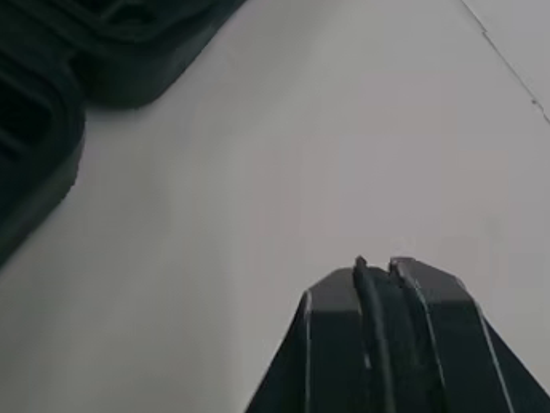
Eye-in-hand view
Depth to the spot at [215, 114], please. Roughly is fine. The spot at [215, 114] lies at roughly 18 centimeters from the camera.
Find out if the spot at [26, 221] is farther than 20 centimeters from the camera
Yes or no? no
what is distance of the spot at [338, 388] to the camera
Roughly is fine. The spot at [338, 388] sits 6 centimeters from the camera.
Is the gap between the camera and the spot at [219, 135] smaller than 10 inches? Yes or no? yes
